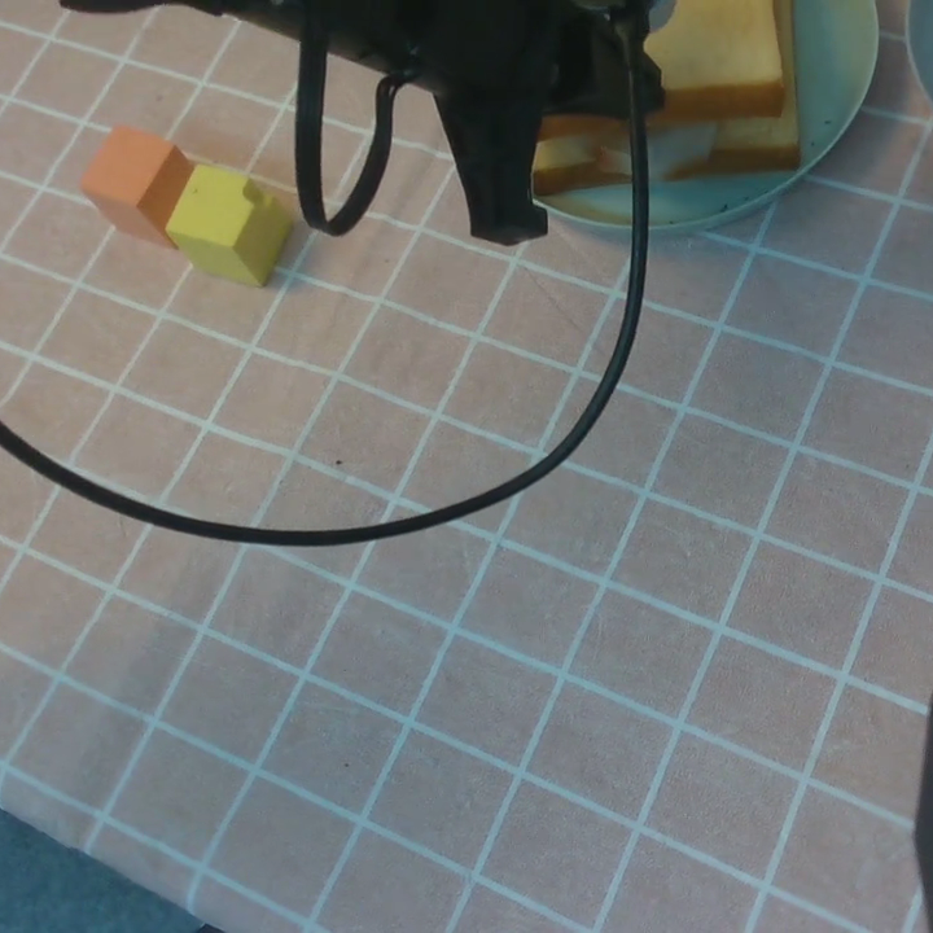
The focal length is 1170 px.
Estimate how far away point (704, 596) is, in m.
0.45
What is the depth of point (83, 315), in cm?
54.7
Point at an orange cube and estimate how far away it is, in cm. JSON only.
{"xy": [132, 183], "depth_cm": 52.4}
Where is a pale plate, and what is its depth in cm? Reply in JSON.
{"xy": [823, 105], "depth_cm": 51.2}
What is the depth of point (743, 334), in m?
0.49
